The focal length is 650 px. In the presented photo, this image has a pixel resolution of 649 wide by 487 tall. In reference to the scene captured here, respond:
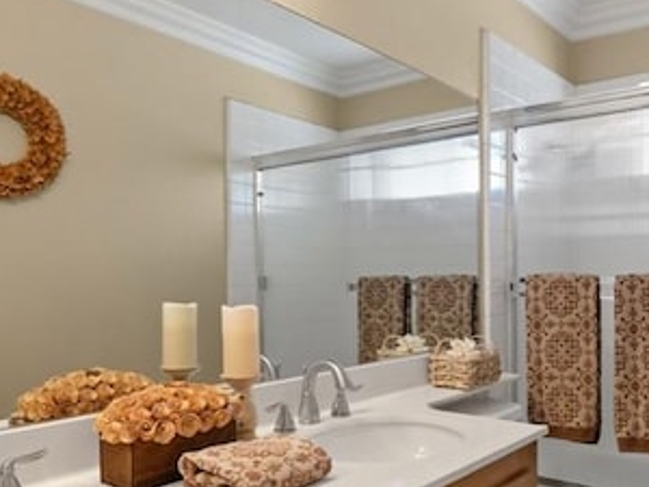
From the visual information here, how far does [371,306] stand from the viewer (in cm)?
201

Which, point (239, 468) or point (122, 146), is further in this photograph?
point (122, 146)

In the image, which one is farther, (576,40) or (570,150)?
(576,40)

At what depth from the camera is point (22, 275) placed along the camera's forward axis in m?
1.19

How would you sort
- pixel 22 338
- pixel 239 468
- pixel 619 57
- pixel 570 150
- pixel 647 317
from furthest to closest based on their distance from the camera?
1. pixel 619 57
2. pixel 570 150
3. pixel 647 317
4. pixel 22 338
5. pixel 239 468

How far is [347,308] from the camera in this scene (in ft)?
6.30

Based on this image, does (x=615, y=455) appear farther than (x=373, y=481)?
Yes

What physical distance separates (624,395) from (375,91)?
1.37 m

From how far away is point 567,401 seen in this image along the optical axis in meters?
2.31

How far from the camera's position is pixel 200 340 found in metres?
1.41

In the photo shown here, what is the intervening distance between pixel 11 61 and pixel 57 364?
21.1 inches

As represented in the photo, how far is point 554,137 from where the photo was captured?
2.59 m

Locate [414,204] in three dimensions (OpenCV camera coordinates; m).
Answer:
(0.32, -0.13, 2.23)

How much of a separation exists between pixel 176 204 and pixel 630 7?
8.36 ft

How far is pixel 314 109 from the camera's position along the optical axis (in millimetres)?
1794

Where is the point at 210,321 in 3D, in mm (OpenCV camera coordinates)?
(-242, 174, 1448)

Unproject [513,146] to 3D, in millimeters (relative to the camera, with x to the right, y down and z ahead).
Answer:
(775, -392, 2587)

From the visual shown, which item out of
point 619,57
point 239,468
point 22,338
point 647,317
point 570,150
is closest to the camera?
point 239,468

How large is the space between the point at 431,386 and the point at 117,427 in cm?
121

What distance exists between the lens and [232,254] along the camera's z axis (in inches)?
60.2

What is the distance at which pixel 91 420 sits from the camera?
1208 millimetres

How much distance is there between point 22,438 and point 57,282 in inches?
10.8

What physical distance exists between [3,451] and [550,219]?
210 cm
